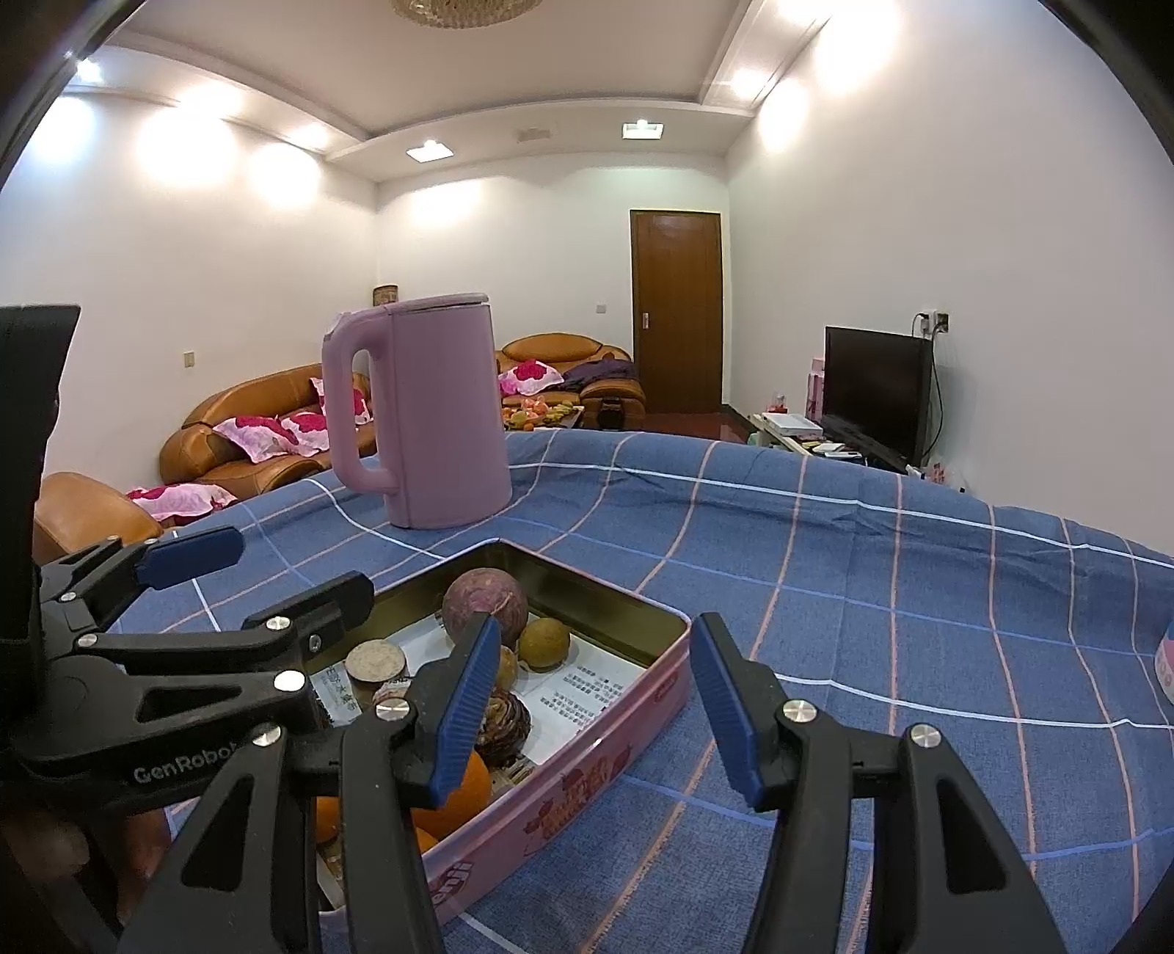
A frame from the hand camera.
<question>Any idea how wide the small yellow-brown round fruit at pixel x=544, y=647 is in millimetres?</question>
<answer>The small yellow-brown round fruit at pixel x=544, y=647 measures 28 millimeters across.</answer>
<question>Work out whether the kettle at pixel x=442, y=472 or the small yellow-brown round fruit at pixel x=544, y=647 is the more distant one.</question>
<answer>Of the two, the kettle at pixel x=442, y=472 and the small yellow-brown round fruit at pixel x=544, y=647, the farther is the kettle.</answer>
<question>how far between the small yellow-brown round fruit at pixel x=544, y=647 and the kettle at pixel x=442, y=472
[millimetres]</question>
<answer>The small yellow-brown round fruit at pixel x=544, y=647 and the kettle at pixel x=442, y=472 are 228 millimeters apart.</answer>
